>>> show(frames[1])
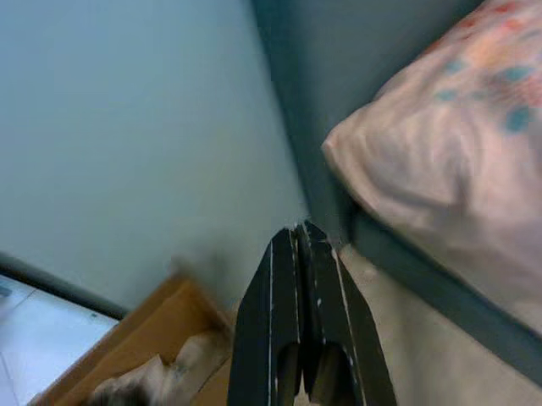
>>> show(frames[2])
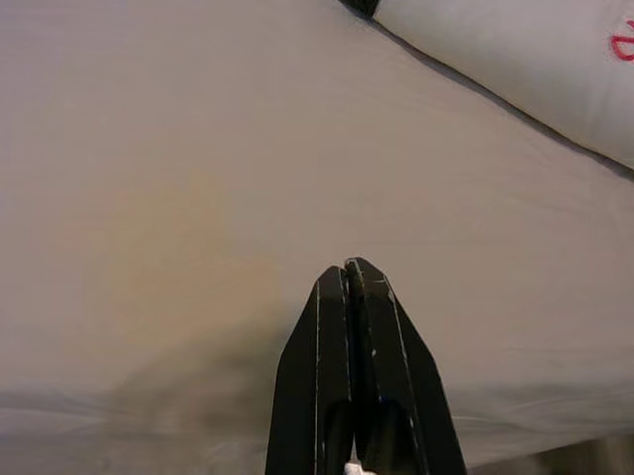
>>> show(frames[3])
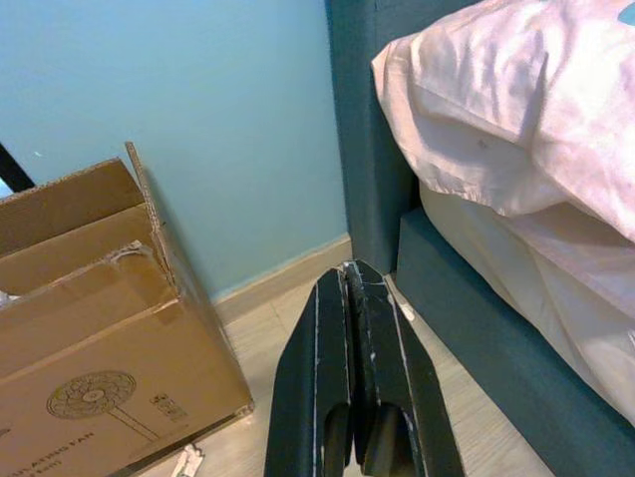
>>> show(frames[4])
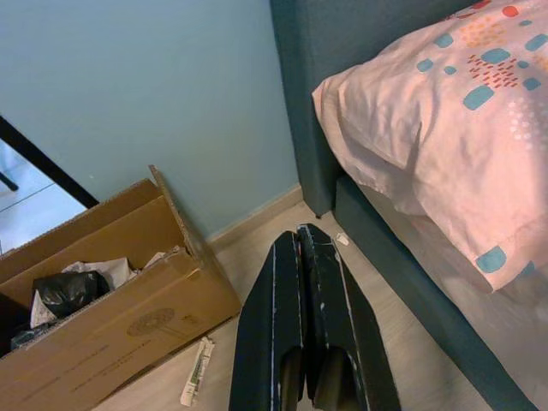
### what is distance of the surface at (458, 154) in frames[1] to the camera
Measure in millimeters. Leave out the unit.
422

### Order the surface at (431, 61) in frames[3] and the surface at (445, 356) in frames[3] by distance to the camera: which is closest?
surface at (431, 61) in frames[3]

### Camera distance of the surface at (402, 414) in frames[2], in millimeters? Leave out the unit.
65

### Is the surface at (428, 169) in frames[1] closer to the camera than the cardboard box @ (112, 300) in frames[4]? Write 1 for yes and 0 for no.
1

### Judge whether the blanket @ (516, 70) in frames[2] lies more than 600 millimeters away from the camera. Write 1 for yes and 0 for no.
0

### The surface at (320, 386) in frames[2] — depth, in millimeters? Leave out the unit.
69

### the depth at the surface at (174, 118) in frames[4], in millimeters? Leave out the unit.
611

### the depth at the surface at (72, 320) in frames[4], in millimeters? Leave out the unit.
497

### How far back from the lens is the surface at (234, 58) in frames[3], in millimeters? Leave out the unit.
510

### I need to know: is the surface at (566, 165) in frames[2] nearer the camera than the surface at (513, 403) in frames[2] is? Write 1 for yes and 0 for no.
0

